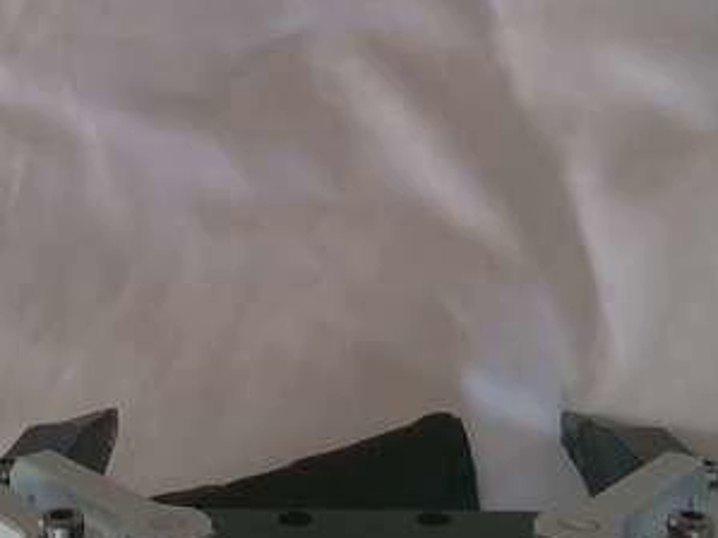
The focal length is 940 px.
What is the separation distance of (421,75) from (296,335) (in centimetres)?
10.1

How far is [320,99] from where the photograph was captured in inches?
13.21

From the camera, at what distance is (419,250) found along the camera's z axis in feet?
0.893

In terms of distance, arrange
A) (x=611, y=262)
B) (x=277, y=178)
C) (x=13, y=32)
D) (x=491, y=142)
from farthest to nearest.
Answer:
(x=13, y=32)
(x=277, y=178)
(x=491, y=142)
(x=611, y=262)

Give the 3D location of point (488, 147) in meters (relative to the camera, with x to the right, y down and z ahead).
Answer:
(0.038, -0.037, 0.283)

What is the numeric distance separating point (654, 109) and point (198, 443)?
15.5 cm

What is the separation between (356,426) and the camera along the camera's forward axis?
0.802 ft

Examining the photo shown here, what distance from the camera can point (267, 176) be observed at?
32.5cm

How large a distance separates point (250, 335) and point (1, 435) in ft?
0.315

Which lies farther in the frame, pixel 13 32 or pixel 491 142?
pixel 13 32

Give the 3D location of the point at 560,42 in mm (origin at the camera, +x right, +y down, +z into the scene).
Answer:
(62, -70, 290)

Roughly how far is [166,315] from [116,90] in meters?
0.137

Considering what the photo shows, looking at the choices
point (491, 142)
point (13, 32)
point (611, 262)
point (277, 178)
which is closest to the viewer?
point (611, 262)

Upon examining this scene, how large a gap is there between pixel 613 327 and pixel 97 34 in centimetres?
30.5

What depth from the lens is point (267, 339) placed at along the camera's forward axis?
279mm

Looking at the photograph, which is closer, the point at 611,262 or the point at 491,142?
the point at 611,262

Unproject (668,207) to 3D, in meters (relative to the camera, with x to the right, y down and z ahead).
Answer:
(0.075, -0.015, 0.233)

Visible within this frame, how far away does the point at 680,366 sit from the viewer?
20.7 cm

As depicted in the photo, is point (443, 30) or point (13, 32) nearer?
point (443, 30)

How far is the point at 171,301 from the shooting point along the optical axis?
0.311m

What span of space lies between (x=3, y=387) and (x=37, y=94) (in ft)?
0.538

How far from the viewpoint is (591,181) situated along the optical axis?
9.98 inches

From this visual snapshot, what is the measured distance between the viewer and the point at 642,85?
262 mm
